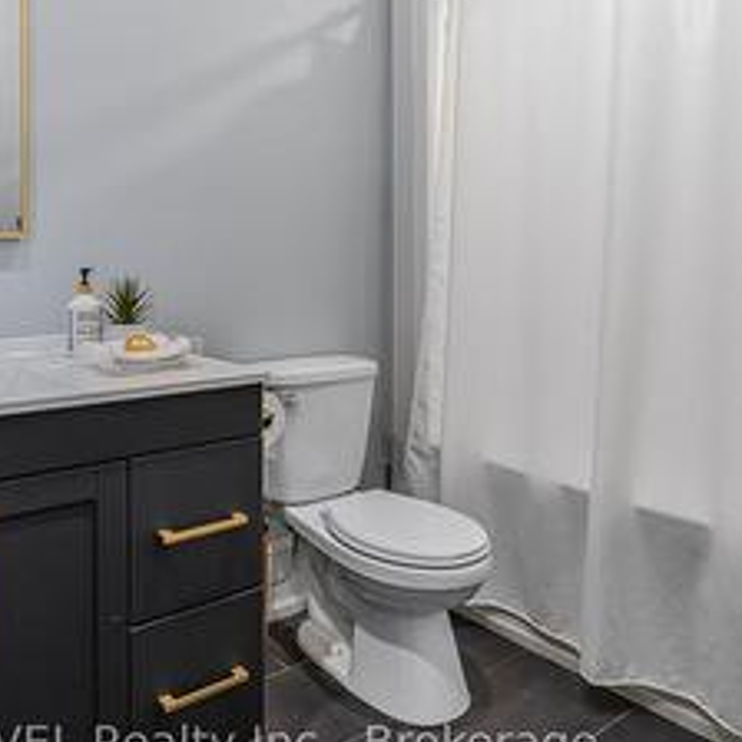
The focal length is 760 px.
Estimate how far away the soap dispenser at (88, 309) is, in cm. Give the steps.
Edges: (82, 266), (82, 350)
True size ≈ 20.7 cm
Apparent size = 350 - 266 = 84 px
Distance = focal length · true size / apparent size = 760 · 20.7 / 84 = 187.3 cm
